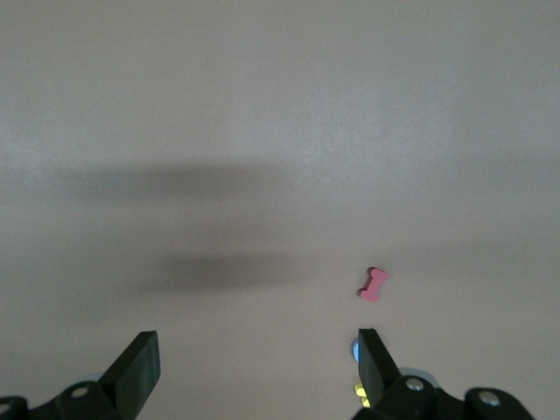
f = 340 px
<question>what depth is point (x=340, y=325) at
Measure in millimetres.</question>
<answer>It's 333 millimetres away.</answer>
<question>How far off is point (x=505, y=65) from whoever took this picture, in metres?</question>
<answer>0.303 metres or so.</answer>
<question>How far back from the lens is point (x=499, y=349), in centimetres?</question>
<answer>I'd estimate 34.4 centimetres.</answer>
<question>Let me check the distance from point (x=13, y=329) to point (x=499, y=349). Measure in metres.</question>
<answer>~0.480 metres</answer>
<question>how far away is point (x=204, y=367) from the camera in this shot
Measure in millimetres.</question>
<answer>Maybe 334 millimetres.</answer>
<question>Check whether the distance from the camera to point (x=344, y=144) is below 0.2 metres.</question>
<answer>no</answer>
